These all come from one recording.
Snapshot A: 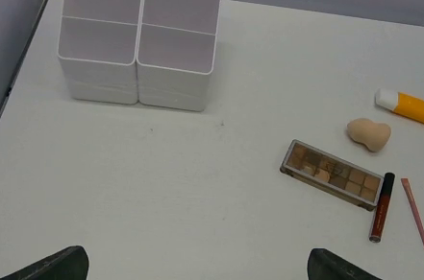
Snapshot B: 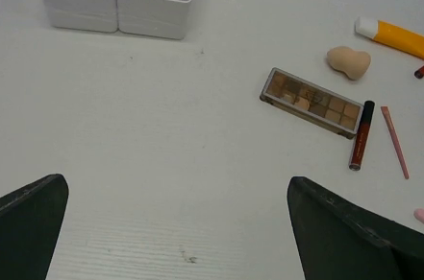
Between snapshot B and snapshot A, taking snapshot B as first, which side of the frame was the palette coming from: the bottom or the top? the top
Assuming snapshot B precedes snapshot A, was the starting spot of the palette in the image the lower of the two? no
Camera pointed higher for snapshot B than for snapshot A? no
